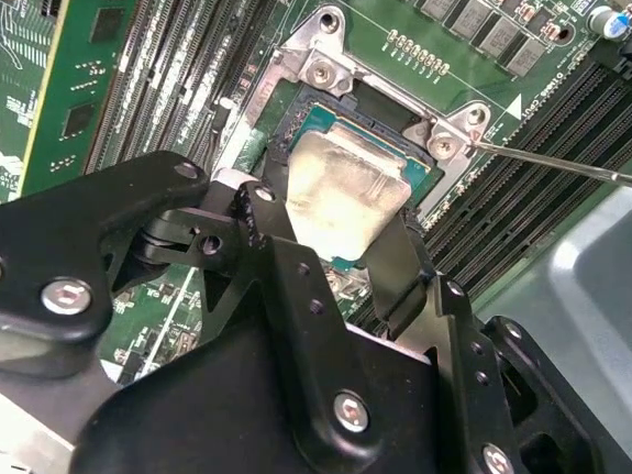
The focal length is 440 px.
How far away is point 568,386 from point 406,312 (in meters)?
0.042

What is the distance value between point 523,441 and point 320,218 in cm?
8.7

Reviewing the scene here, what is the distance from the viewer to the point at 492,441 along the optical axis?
73 millimetres

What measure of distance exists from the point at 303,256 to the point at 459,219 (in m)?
0.091

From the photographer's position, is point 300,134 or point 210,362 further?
point 300,134

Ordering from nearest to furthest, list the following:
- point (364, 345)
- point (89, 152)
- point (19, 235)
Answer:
1. point (19, 235)
2. point (364, 345)
3. point (89, 152)

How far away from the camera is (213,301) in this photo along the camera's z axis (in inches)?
4.15

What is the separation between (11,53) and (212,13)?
0.213 ft

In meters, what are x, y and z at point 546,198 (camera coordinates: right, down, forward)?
(0.083, -0.014, 0.158)

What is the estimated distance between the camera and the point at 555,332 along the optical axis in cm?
15.9

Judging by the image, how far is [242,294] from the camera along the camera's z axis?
0.093m

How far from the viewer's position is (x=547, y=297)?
6.60 inches

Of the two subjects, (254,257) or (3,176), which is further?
(3,176)

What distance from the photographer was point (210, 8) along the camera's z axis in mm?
121

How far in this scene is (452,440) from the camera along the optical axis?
72 millimetres

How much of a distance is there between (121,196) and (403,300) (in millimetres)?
82

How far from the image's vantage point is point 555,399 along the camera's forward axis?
0.097 m

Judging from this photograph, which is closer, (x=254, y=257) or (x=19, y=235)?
(x=19, y=235)

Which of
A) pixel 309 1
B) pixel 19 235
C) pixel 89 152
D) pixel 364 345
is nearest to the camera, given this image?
pixel 19 235

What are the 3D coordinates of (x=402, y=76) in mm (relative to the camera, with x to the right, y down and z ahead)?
(27, -49, 133)

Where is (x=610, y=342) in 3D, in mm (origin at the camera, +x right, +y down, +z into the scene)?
(95, 34, 141)

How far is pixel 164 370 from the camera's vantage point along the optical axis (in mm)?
63

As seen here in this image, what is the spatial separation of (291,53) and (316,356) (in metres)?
0.095
